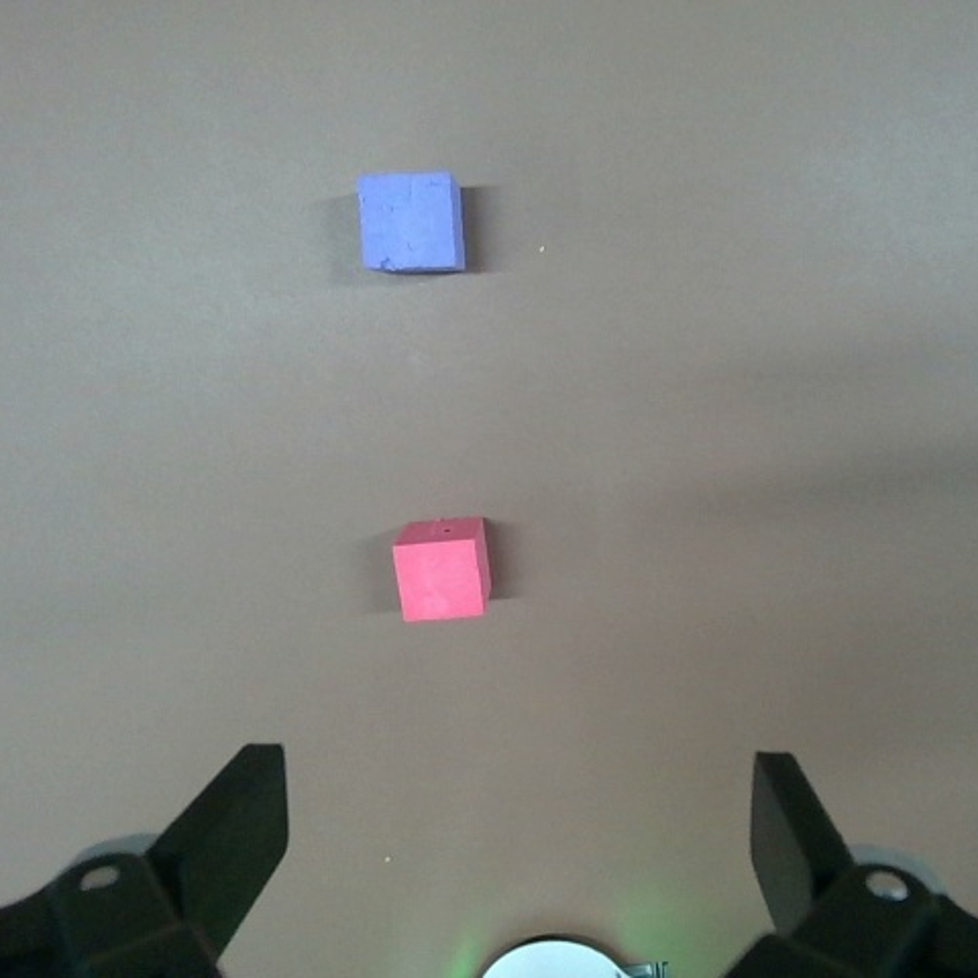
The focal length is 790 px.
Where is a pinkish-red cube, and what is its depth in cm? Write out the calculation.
Pixel: (443, 569)
Endpoints: (436, 519), (448, 621)
Span in pixels = sqrt((448 - 436)**2 + (621 - 519)**2) = 103 px
Real span ~ 7.8 cm
Distance from the camera = focal length * real span / span in pixels = 790 * 7.8 / 103 = 59.8 cm
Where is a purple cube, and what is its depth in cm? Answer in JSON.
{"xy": [412, 221], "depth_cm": 51.3}
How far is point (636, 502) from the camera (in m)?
0.62
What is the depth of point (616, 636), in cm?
64.7
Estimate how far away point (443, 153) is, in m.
0.56
